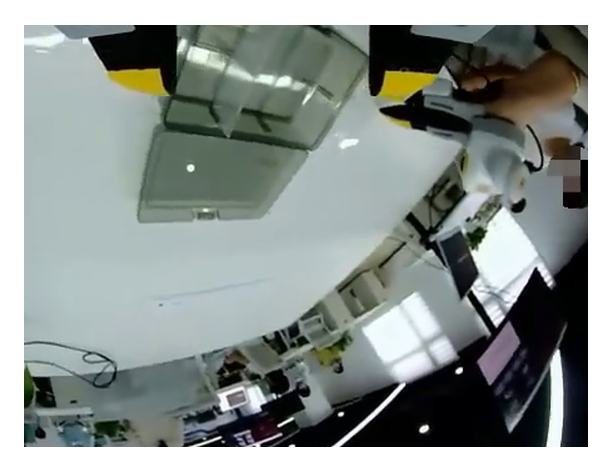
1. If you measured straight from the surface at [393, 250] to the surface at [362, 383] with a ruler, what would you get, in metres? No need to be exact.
3.35
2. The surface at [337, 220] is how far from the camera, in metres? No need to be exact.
0.56
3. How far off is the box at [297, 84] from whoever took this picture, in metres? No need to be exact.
0.24
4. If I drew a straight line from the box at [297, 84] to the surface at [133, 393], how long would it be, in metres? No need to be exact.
1.13
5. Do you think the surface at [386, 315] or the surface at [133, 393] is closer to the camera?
surface at [133, 393]
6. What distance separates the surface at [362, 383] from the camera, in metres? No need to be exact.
5.54
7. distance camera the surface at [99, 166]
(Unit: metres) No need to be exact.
0.19
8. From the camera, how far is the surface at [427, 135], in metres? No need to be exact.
0.49
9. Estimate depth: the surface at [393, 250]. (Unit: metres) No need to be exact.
4.81
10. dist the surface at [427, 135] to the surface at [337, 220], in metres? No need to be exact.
0.27
